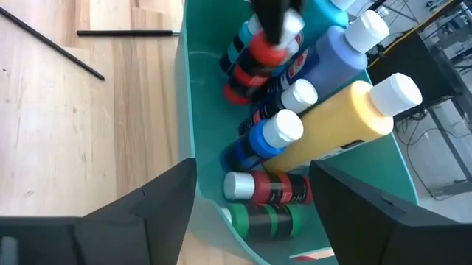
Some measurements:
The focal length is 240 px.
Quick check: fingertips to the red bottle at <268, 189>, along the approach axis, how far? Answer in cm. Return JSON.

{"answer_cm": 10.7}

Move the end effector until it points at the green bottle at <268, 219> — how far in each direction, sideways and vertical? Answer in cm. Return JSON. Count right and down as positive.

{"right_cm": 2.2, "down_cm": 9.9}

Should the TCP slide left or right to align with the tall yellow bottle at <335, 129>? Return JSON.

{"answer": "right"}

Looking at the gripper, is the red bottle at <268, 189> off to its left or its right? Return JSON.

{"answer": "right"}

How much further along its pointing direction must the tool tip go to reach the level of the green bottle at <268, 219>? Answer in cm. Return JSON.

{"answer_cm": 8.6}

